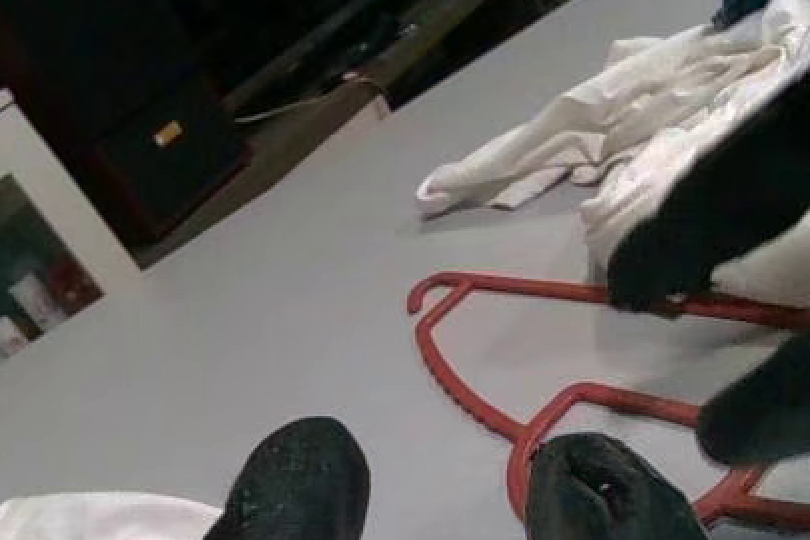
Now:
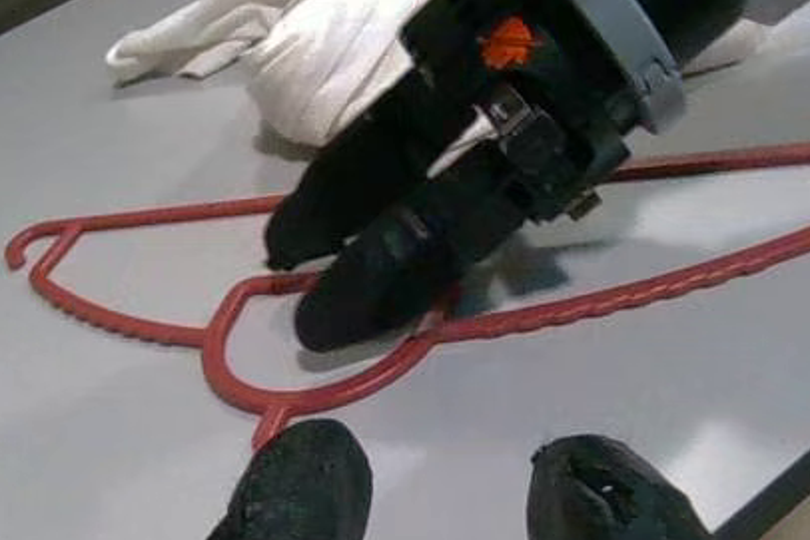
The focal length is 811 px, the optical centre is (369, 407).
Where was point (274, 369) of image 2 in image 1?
out of view
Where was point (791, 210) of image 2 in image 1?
out of view
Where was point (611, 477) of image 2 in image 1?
on the gripper
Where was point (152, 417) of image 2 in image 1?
out of view
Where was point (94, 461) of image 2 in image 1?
out of view
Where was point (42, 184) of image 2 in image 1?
[362, 325]
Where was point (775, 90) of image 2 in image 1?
out of view
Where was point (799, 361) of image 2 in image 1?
out of view
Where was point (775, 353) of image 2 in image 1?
out of view
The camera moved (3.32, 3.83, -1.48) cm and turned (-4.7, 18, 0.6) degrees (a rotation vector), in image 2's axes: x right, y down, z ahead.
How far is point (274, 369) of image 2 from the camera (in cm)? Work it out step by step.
Same point in image 1: out of view, so can't triangulate
Depth ~ 24.2 cm
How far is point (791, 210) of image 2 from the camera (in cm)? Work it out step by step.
Same point in image 1: out of view, so can't triangulate
Depth ~ 22.2 cm
